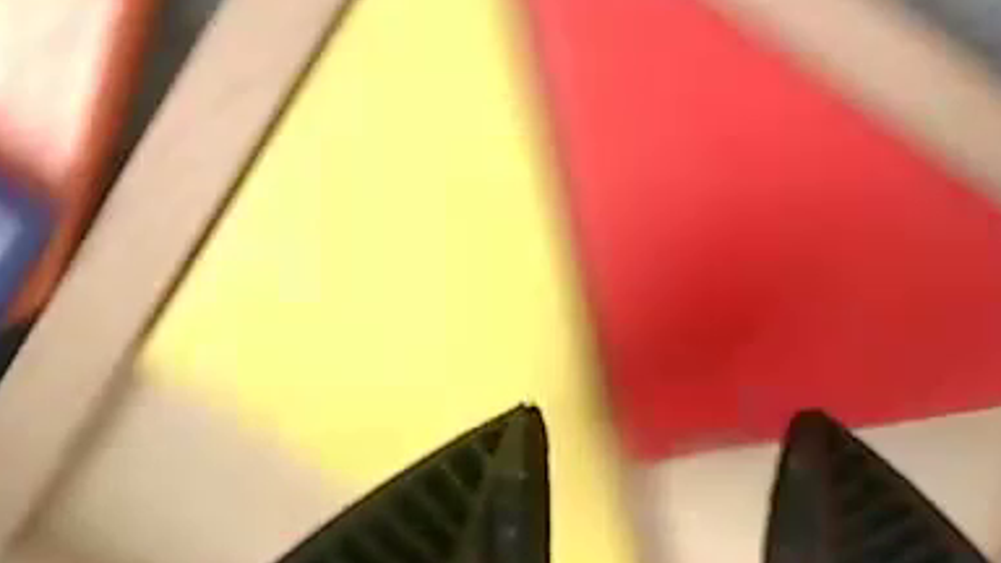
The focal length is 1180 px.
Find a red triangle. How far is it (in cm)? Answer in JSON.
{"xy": [783, 259], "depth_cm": 14.3}
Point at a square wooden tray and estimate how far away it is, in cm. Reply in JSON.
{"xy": [100, 509], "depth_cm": 15.5}
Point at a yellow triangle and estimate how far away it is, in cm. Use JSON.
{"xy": [379, 298], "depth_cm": 14.3}
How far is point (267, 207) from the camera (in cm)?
14.0
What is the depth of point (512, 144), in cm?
13.8
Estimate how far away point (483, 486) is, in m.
0.112
